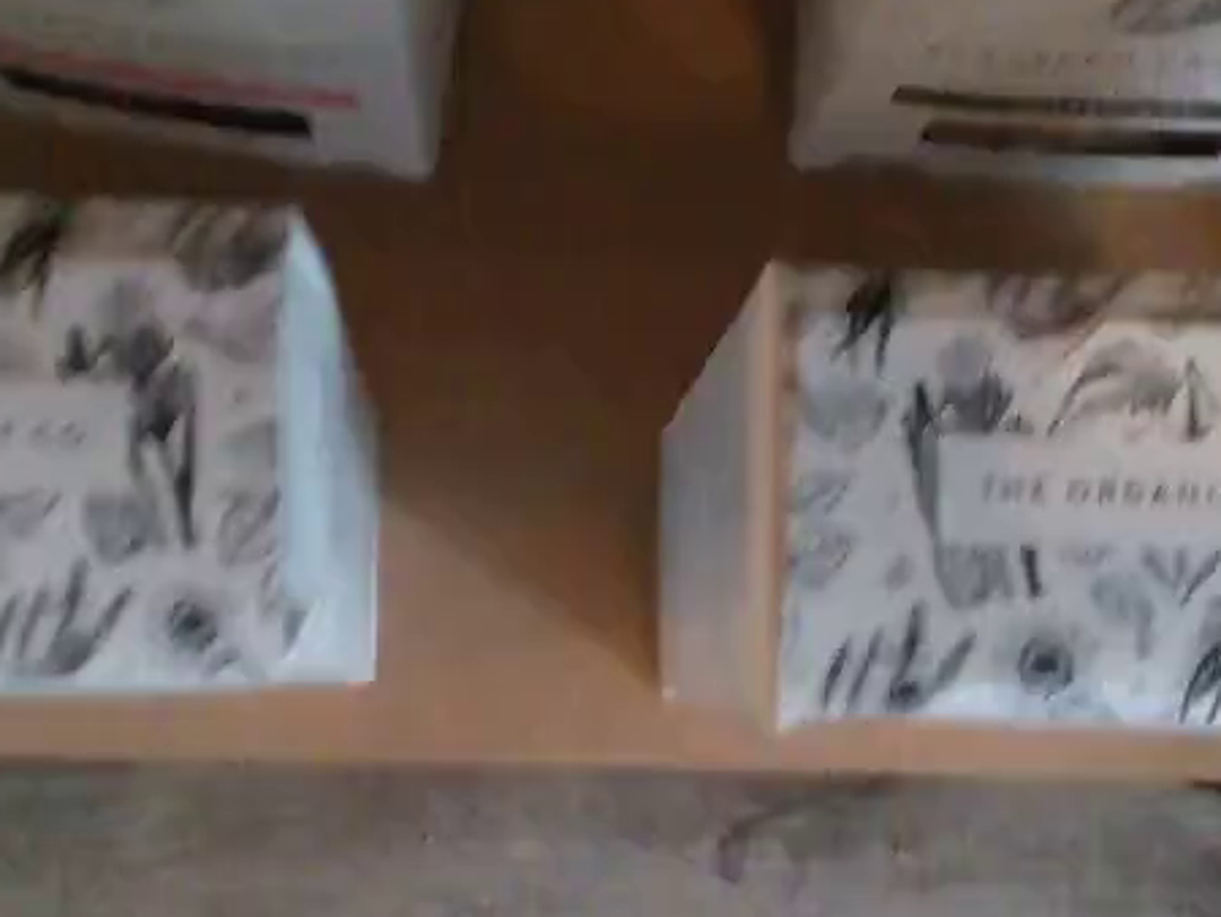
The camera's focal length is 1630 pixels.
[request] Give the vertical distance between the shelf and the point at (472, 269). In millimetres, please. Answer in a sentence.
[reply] Its height is 0 mm.
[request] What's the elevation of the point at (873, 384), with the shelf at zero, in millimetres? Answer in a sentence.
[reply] It's 189 mm up.
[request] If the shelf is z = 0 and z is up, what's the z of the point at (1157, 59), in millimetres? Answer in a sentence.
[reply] It's 86 mm up.
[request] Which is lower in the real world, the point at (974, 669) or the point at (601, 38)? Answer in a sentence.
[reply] It's the point at (601, 38).
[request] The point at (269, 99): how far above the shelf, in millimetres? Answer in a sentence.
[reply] It's 51 mm up.
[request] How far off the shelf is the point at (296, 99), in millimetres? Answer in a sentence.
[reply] Its height is 53 mm.
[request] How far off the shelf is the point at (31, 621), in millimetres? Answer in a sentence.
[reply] It's 185 mm up.
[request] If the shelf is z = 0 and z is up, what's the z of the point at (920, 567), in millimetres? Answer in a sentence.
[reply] It's 188 mm up.
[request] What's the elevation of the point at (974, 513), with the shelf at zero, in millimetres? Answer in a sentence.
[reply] Its height is 189 mm.
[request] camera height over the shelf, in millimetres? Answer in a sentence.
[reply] The camera is at 404 mm.
